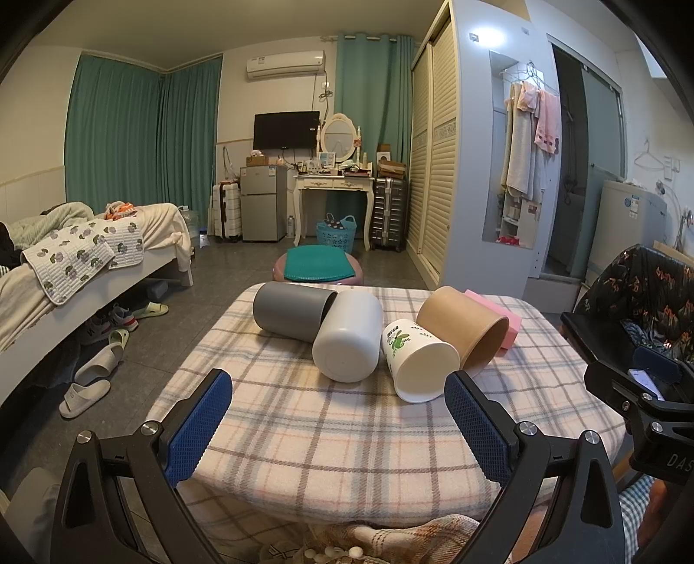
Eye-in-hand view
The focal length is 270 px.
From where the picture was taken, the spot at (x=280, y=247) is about 2578 millimetres away.
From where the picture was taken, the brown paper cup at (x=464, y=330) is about 255 millimetres away.
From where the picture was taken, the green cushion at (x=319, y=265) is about 748 millimetres away.
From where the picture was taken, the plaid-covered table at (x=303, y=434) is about 218 millimetres away.
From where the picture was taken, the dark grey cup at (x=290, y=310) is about 322 millimetres away.
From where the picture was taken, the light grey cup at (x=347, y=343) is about 257 millimetres away.
